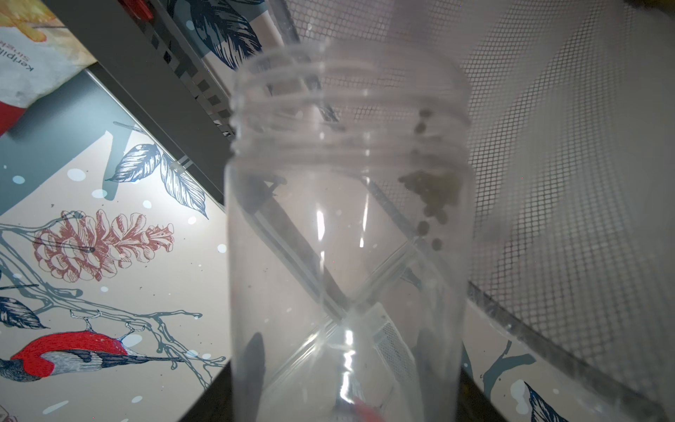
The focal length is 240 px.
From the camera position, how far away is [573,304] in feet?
0.346

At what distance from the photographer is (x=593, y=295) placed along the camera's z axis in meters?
0.102

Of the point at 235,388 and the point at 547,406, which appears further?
the point at 547,406

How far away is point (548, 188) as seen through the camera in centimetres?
14.1

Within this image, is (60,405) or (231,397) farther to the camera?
(60,405)

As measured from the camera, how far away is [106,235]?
0.357m

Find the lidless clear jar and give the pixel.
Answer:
(346, 225)

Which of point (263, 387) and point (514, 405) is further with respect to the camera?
point (514, 405)

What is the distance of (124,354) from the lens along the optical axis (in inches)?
17.08

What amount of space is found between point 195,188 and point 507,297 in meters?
0.411

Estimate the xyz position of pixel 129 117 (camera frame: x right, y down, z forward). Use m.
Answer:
(-0.276, -0.111, 0.316)

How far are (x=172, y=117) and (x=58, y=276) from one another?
0.365 m

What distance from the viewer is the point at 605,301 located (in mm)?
98

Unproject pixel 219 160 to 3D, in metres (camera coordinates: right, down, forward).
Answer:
(-0.107, -0.040, 0.218)

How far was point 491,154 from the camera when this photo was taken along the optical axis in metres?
0.166

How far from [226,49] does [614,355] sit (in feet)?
1.419

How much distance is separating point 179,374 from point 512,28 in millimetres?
720

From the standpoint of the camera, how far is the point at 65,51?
8.31 inches
